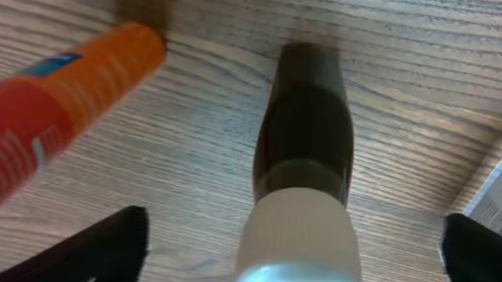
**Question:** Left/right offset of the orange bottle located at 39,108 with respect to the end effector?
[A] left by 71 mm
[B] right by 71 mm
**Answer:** A

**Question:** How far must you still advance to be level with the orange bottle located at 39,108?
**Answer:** 10 mm

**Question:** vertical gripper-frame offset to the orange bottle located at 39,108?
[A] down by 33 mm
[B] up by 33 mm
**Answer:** B

